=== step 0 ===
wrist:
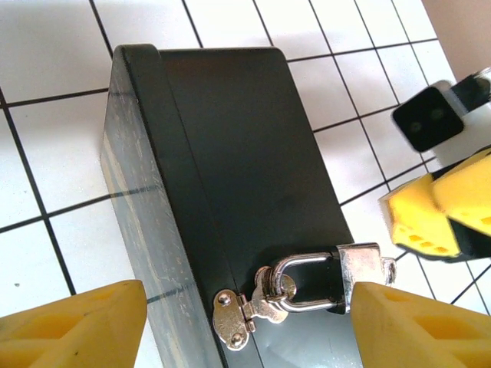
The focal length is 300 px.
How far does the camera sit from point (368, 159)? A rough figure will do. 426 millimeters
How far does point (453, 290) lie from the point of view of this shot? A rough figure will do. 445 millimeters
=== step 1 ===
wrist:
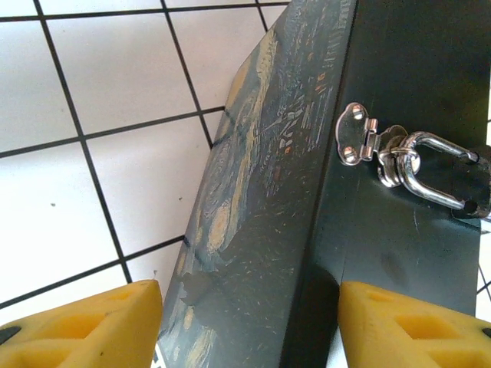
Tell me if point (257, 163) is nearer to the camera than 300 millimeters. yes
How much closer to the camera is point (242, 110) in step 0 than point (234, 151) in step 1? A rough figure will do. 58 millimeters
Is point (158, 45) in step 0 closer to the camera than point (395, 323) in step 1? no
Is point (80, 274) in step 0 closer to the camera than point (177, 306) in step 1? no
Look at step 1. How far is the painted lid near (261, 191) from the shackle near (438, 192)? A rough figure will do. 68 millimeters
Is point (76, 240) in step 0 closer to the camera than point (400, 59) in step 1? no
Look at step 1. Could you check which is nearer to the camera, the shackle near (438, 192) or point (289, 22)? the shackle near (438, 192)
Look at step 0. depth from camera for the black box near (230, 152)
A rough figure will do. 134 millimeters
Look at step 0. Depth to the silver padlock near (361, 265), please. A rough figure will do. 134 millimeters
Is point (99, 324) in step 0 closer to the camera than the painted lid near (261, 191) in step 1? yes
